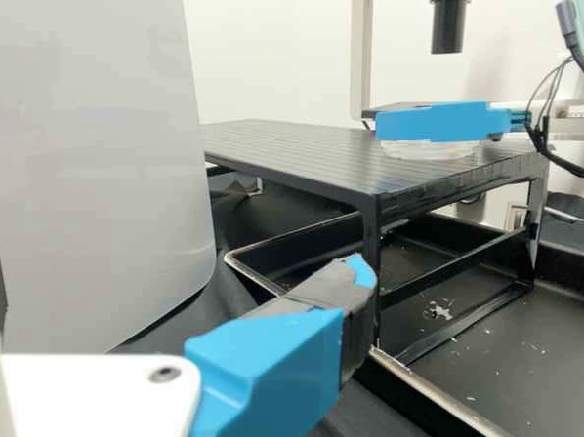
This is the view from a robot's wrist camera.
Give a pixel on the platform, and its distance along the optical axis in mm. column 309, row 160, 422 mm
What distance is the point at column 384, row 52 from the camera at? Roughly 959 mm
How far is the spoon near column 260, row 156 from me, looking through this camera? Not in the image
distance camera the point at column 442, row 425 Roughly 272 mm
